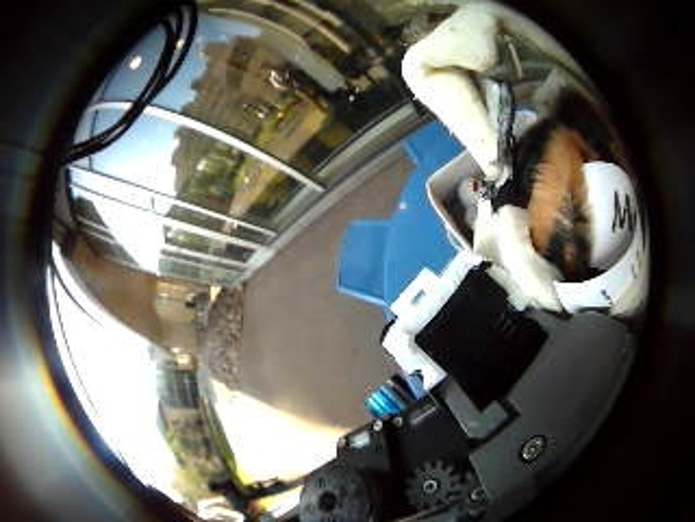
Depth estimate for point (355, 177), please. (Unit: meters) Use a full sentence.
The image puts point (355, 177) at a depth of 1.62 m.
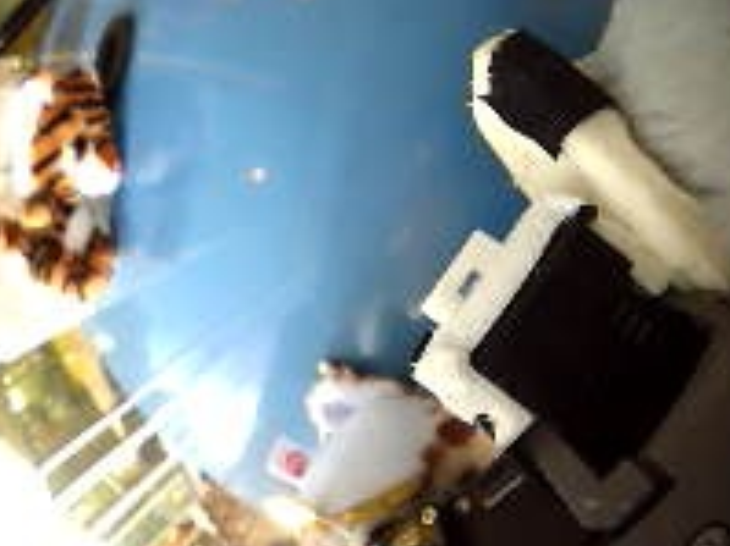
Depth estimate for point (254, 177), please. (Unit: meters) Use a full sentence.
The image puts point (254, 177) at a depth of 0.11 m.
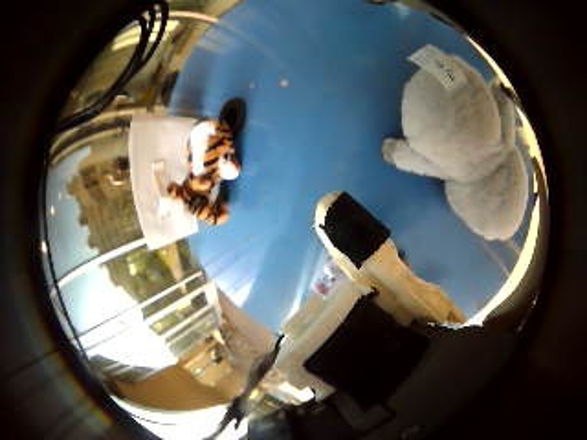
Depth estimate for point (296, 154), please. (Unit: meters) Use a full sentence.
The image puts point (296, 154) at a depth of 0.16 m.
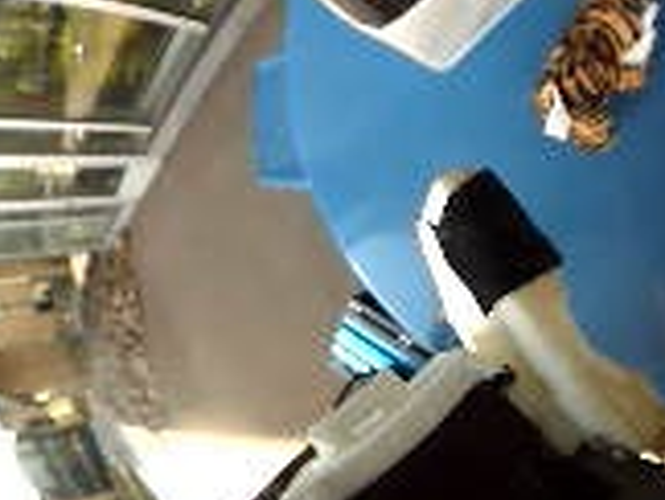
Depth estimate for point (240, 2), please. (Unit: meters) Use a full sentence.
The image puts point (240, 2) at a depth of 1.31 m.
